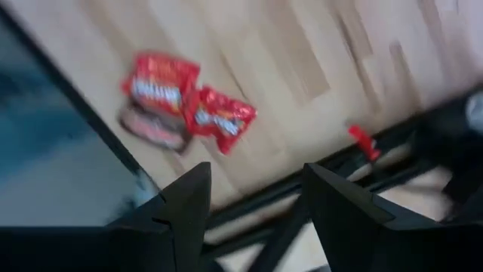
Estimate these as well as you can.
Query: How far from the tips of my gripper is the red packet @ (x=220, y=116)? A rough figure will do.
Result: 8 inches
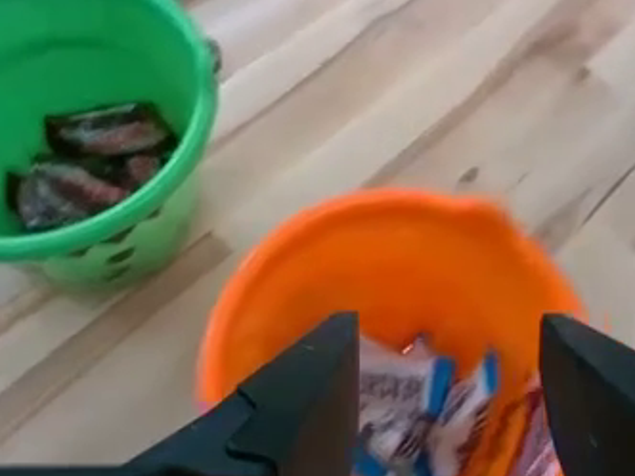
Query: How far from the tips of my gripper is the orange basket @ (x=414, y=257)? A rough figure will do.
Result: 8 inches
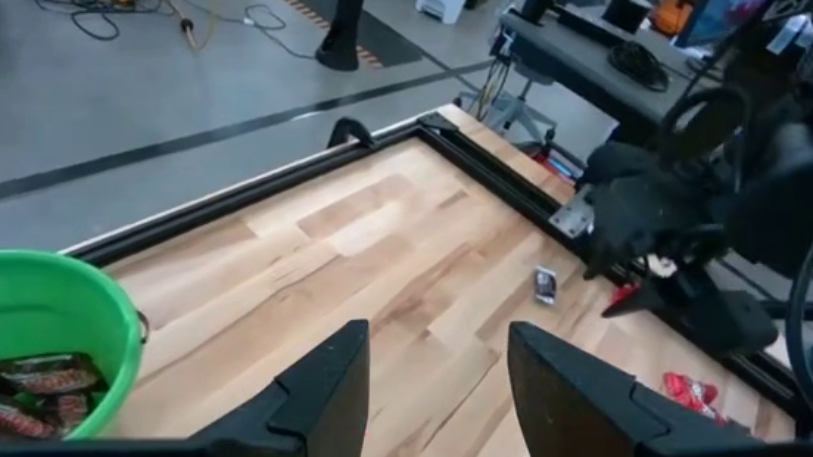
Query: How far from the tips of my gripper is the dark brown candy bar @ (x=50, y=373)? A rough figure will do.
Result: 15 inches
